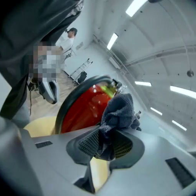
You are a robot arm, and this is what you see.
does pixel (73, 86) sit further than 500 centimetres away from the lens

No.

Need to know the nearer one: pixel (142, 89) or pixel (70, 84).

Pixel (70, 84).

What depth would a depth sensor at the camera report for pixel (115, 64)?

346 centimetres.

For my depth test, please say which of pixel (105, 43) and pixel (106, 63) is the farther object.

Pixel (106, 63).

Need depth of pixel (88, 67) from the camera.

388 centimetres.

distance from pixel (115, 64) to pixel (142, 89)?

310 centimetres.

